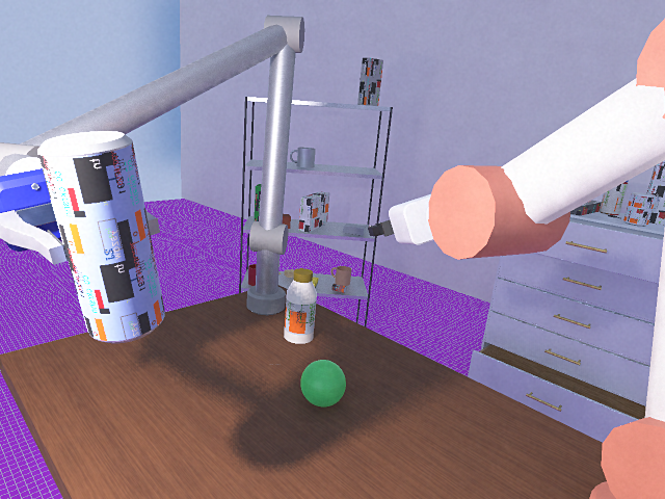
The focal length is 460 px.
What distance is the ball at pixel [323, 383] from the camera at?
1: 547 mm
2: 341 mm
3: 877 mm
1: 547 mm
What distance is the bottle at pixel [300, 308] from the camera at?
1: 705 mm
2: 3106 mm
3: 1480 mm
1: 705 mm
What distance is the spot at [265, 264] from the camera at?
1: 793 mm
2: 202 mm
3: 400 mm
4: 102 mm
1: 793 mm
